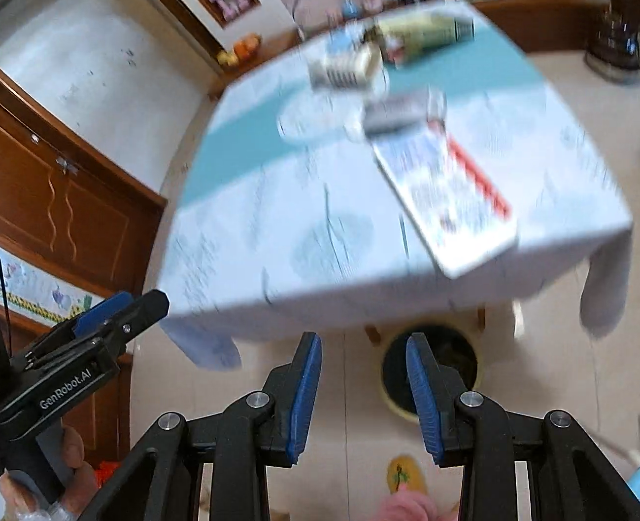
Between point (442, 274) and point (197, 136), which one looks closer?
point (442, 274)

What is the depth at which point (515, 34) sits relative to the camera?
1.07 meters

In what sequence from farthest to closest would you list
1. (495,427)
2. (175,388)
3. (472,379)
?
(175,388) > (472,379) > (495,427)

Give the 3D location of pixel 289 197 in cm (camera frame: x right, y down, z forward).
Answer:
(-4.1, -8.1, 39.0)

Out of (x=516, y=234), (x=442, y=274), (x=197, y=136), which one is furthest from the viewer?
(x=197, y=136)

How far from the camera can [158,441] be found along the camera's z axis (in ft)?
0.20

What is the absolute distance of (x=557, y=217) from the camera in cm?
21.8

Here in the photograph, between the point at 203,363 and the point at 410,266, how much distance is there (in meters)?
0.49

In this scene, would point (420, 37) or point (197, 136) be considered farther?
point (197, 136)

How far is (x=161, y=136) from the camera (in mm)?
2588

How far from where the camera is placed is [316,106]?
456 mm

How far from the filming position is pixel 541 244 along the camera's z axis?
0.23 m

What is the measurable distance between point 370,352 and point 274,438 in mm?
948

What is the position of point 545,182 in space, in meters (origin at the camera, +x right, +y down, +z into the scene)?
(0.222, -0.081, 0.235)

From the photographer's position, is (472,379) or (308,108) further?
(472,379)

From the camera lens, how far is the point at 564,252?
0.768 feet

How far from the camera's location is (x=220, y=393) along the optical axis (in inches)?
47.91

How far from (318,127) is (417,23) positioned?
24.5cm

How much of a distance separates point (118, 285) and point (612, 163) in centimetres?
320.5

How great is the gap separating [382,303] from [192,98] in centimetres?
354.2

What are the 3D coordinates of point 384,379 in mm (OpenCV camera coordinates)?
(146, 281, 667)

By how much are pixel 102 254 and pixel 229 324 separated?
2308 mm

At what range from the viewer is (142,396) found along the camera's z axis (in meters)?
1.51
